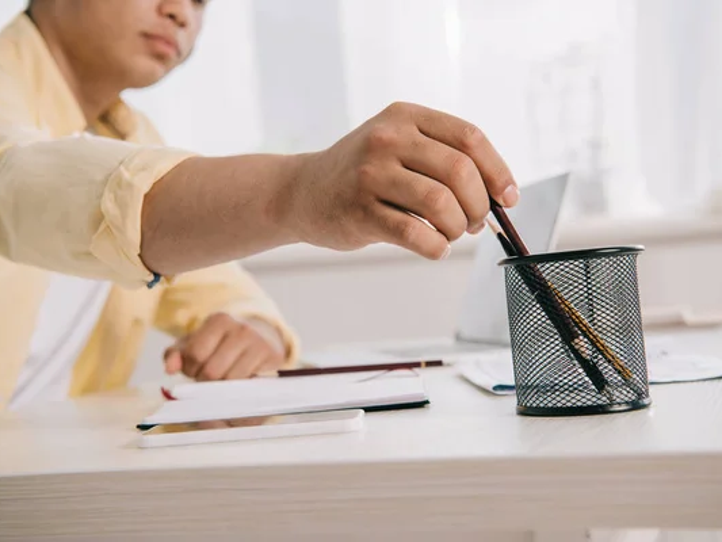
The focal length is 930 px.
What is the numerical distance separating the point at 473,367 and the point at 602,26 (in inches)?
63.5

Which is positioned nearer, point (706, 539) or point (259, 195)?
point (706, 539)

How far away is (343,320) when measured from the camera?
235 cm

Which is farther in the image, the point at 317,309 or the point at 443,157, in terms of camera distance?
the point at 317,309

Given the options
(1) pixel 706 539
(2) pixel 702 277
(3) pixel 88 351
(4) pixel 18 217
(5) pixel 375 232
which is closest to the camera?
(1) pixel 706 539

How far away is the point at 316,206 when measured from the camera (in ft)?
2.02

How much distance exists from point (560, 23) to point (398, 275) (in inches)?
29.4

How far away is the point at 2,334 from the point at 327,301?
1.26 meters

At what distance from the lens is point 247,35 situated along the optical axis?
8.23 ft

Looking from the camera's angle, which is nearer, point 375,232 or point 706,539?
point 706,539

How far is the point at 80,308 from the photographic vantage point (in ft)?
4.72

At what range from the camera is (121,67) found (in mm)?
1418

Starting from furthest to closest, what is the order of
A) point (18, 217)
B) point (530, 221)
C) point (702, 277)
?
point (702, 277), point (530, 221), point (18, 217)

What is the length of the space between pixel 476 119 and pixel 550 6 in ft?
1.09

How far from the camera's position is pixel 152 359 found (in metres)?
2.44

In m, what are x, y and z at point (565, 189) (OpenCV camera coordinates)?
(0.25, -0.10, 1.12)

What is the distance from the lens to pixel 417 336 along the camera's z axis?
2.30 m

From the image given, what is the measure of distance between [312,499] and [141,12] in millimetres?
1053

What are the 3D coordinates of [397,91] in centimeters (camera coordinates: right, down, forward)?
(10, -47, 242)

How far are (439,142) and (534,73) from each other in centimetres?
186

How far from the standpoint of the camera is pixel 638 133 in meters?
2.29

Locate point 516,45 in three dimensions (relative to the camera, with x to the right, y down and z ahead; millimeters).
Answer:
(393, -569, 2340)

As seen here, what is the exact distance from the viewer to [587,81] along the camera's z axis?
7.63 feet
